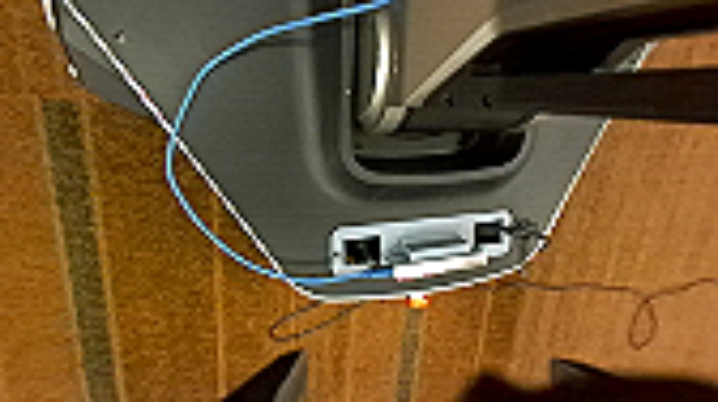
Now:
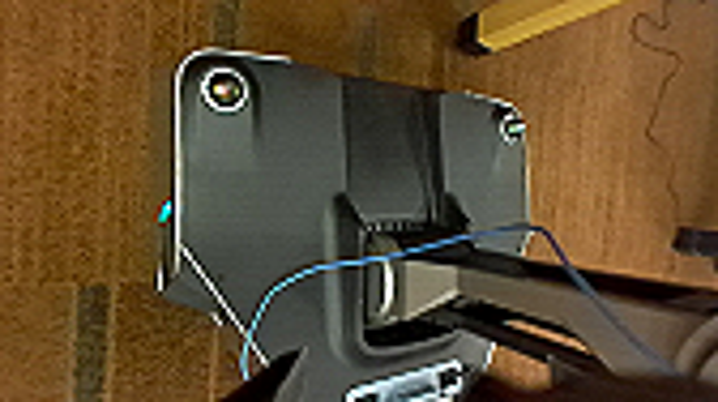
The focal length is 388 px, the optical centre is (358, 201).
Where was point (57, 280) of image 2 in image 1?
[13, 91]
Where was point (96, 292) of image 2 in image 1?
[62, 109]
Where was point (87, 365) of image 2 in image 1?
[70, 194]
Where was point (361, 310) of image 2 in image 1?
[348, 108]
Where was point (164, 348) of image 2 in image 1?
[155, 184]
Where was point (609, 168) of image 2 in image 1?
out of view
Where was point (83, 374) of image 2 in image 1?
[67, 203]
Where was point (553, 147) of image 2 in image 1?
out of view
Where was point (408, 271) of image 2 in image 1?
[411, 14]
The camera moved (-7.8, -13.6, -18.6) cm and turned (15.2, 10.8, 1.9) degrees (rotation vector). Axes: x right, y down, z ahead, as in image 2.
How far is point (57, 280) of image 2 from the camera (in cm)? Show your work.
Match in image 1: (13, 91)
Lens distortion: small
With the camera's turn undone = (13, 91) rotated by (-15.2, -10.8, -1.9) degrees = (-129, 200)
Parallax in x = -129 - 57 = -186 px
Pixels from centre = -129 - 358 = -487 px
Depth = (focal length * move right - pixels from centre * move ahead) / parallax = (388 * (-7.8) - (-487) * (-18.6)) / (-186) = (-3026.4 - 9058.2) / (-186) = -12084.6 / (-186) = 65.0 cm
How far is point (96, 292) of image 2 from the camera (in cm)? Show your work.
Match in image 1: (62, 109)
Lens distortion: small
With the camera's turn undone = (62, 109) rotated by (-15.2, -10.8, -1.9) degrees = (-66, 219)
Parallax in x = -66 - 96 = -162 px
Pixels from centre = -66 - 358 = -424 px
Depth = (focal length * move right - pixels from centre * move ahead) / parallax = (388 * (-7.8) - (-424) * (-18.6)) / (-162) = (-3026.4 - 7886.4) / (-162) = -10912.8 / (-162) = 67.4 cm
